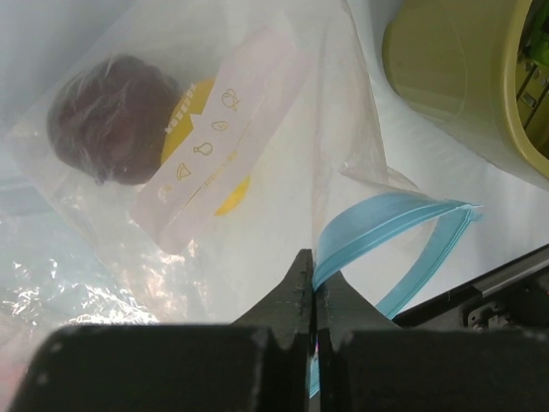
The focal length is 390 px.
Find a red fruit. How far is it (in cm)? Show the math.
Position in the image: (113, 117)
Opposite edges: (86, 173), (142, 61)
Size in the image = sqrt((142 - 86)**2 + (173 - 61)**2) = 125 px
Real size ~ 9.2 cm
Depth = focal length * real size / size in the image = 390 * 9.2 / 125 = 28.7 cm
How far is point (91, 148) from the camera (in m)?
0.27
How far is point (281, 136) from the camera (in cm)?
34.9
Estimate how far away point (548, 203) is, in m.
0.52
